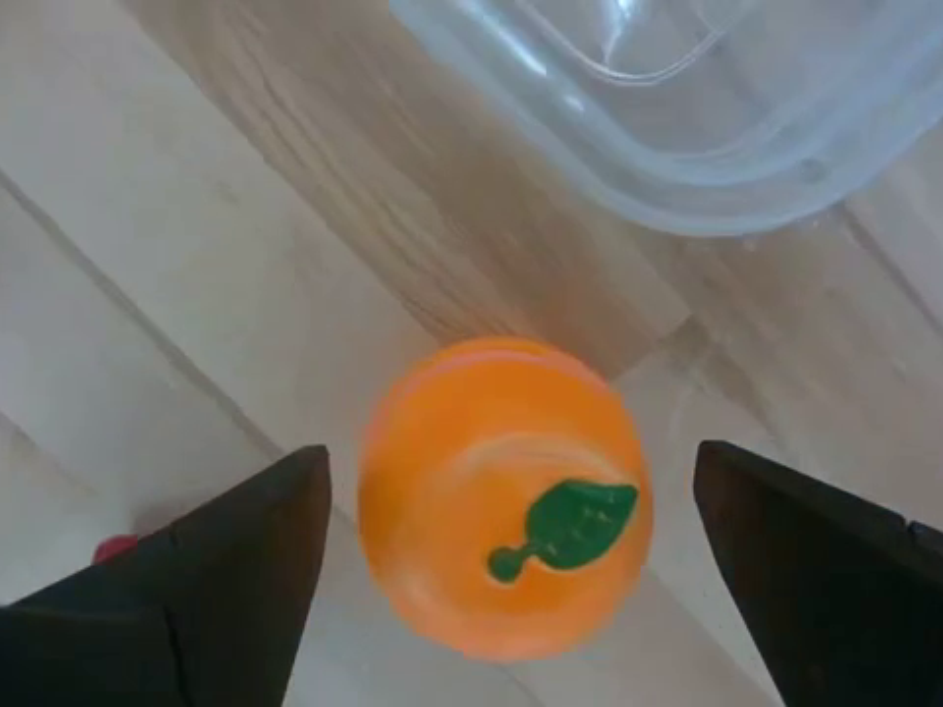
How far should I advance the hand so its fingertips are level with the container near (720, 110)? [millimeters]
Close to 34 millimeters.
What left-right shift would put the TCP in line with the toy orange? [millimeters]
3 millimeters to the left, roughly.
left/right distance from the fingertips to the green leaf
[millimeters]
That's 8 millimeters to the right.
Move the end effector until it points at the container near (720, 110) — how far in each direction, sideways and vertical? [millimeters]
That's 40 millimeters to the right and 57 millimeters up.
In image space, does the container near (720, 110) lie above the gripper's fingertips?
Yes.
